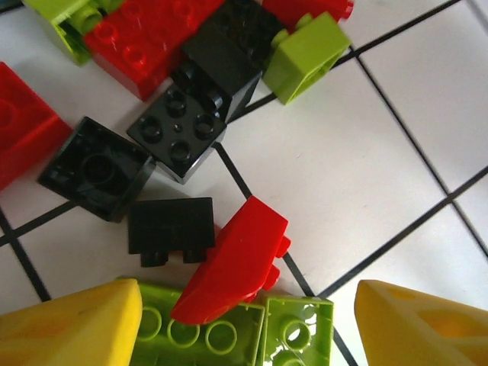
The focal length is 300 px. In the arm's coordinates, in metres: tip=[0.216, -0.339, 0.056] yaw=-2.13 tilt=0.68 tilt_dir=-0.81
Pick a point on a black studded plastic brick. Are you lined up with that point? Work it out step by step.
Black studded plastic brick: pixel (99, 171)
Spot straight below the gripper: (243, 291)
Error right in the image ~ -0.054 m
Error up in the image ~ 0.044 m
Image right, in the arm's axes = (cos(yaw), sin(yaw)) = (cos(-2.13), sin(-2.13)) = (-0.531, -0.848)
Image up, in the arm's axes = (-sin(yaw), cos(yaw)) = (0.848, -0.531)
Move = error right * image right + error up * image up = -0.054 * (-0.531, -0.848) + 0.044 * (0.848, -0.531) = (0.066, 0.022) m
Target = tip + move = (0.216, -0.339) + (0.066, 0.022) = (0.282, -0.317) m
Length of the move = sqrt(0.066**2 + 0.022**2) = 0.070 m
Lined up (within 0.02 m)? 0.070 >= 0.02, so no
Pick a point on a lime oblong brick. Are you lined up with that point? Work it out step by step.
Lime oblong brick: pixel (306, 53)
Spot straight below the gripper: (243, 291)
Error right in the image ~ 0.031 m
Error up in the image ~ 0.100 m
Image right, in the arm's axes = (cos(yaw), sin(yaw)) = (cos(-2.13), sin(-2.13)) = (-0.531, -0.848)
Image up, in the arm's axes = (-sin(yaw), cos(yaw)) = (0.848, -0.531)
Move = error right * image right + error up * image up = 0.031 * (-0.531, -0.848) + 0.100 * (0.848, -0.531) = (0.068, -0.079) m
Target = tip + move = (0.216, -0.339) + (0.068, -0.079) = (0.284, -0.418) m
Length of the move = sqrt(0.068**2 + (-0.079)**2) = 0.104 m
Lined up (within 0.02 m)? 0.104 >= 0.02, so no
